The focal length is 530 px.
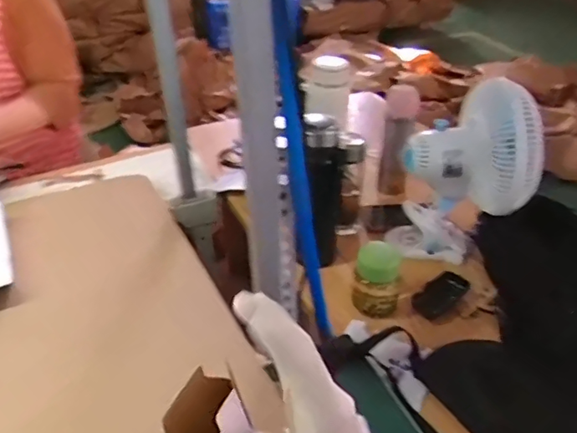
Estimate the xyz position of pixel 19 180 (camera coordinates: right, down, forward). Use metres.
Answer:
(-0.611, -0.083, 1.210)

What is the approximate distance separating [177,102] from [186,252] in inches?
10.63

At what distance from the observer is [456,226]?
933 mm

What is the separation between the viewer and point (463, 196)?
84.3 centimetres

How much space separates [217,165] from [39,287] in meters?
0.470

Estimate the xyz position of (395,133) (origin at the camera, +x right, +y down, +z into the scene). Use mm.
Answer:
(195, -152, 973)

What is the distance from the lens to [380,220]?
1012 millimetres

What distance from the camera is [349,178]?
980mm

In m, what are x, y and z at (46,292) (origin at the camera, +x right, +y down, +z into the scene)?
(-0.357, 0.113, 0.785)

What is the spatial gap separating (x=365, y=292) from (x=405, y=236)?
0.201 meters

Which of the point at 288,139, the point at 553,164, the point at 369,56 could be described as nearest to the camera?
the point at 288,139

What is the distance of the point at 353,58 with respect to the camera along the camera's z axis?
8.847 feet

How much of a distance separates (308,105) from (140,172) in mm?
404

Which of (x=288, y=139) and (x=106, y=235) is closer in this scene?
(x=288, y=139)

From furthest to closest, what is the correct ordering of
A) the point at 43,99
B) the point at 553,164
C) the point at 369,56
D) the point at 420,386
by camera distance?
1. the point at 369,56
2. the point at 553,164
3. the point at 43,99
4. the point at 420,386

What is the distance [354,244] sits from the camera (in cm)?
100.1

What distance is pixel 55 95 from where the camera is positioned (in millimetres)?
1137

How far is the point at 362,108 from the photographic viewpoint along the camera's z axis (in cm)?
131.9

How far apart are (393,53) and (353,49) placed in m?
0.198

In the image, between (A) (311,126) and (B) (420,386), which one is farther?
(A) (311,126)

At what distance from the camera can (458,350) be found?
759 mm

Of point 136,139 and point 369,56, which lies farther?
point 369,56

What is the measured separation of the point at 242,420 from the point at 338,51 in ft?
8.419
